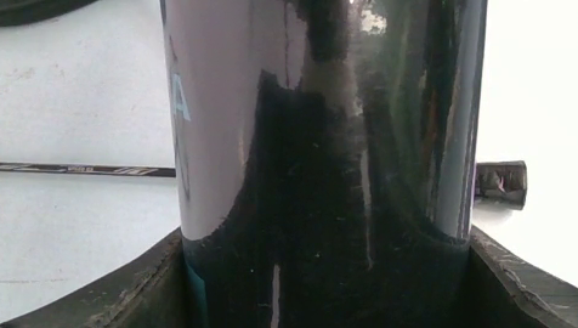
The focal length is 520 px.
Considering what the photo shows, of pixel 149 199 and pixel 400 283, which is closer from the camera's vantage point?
pixel 400 283

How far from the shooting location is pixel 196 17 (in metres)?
0.09

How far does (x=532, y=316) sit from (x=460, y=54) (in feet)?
0.15

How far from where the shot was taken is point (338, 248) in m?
0.09

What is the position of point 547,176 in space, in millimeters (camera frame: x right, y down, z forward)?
(171, 8, 330)

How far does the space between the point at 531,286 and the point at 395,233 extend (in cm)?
2.7

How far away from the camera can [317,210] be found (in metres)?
0.09

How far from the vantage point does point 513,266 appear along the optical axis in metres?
0.10

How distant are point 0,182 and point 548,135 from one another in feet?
1.30

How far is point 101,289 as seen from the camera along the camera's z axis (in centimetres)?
9.8

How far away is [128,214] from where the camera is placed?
0.38 meters

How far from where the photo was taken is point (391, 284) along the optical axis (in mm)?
95

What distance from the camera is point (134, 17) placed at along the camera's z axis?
1.437ft

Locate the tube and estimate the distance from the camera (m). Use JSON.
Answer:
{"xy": [317, 56], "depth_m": 0.081}

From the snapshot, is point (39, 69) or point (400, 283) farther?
point (39, 69)

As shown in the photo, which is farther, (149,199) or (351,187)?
(149,199)

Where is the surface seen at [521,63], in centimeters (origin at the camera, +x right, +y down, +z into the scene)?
(16.8, -7.2, 36.2)

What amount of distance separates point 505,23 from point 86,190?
330mm
